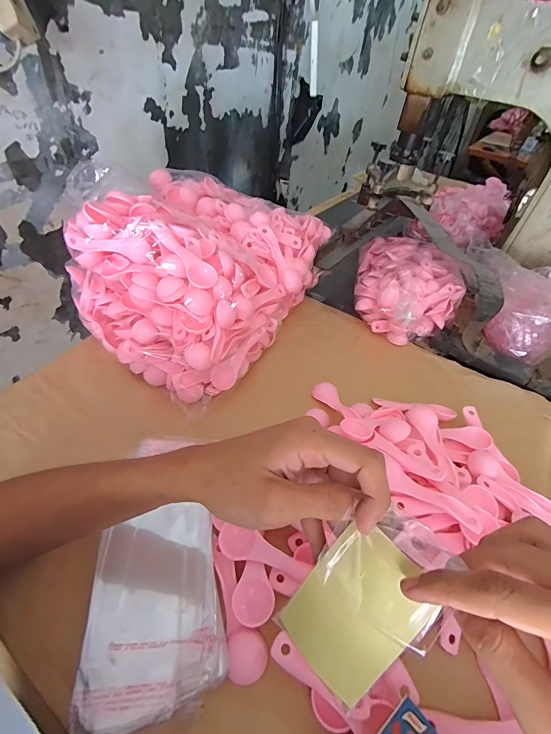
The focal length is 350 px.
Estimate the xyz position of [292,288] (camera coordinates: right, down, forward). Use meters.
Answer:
(0.026, -0.122, 0.544)

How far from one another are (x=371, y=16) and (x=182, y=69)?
1.199 metres

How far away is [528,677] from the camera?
0.147 metres

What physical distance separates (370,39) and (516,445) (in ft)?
6.730

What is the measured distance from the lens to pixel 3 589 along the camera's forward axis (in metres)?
0.299

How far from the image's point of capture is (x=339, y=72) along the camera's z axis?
158.3cm

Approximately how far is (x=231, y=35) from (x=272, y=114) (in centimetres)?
30.6

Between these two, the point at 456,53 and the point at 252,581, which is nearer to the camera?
the point at 252,581

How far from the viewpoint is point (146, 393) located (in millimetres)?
479

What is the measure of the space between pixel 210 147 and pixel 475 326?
1.041 metres

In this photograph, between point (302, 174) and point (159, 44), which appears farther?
point (302, 174)

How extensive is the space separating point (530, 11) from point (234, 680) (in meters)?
0.924

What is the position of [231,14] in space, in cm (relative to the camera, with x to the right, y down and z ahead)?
(-13.1, -103.7, 103.5)

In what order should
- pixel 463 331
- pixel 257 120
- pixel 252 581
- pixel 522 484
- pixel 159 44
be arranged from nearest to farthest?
pixel 252 581, pixel 522 484, pixel 463 331, pixel 159 44, pixel 257 120

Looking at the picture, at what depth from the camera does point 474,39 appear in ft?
1.907

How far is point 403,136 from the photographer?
73.8 centimetres

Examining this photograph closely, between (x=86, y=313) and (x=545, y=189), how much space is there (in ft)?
2.625

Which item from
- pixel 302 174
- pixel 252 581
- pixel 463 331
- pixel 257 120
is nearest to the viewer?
pixel 252 581

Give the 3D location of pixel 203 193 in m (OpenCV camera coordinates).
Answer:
(-0.122, -0.293, 0.591)

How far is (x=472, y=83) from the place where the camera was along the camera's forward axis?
0.609m

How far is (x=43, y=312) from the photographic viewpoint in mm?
972

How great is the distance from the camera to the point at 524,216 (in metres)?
0.662

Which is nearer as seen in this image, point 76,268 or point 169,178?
point 76,268
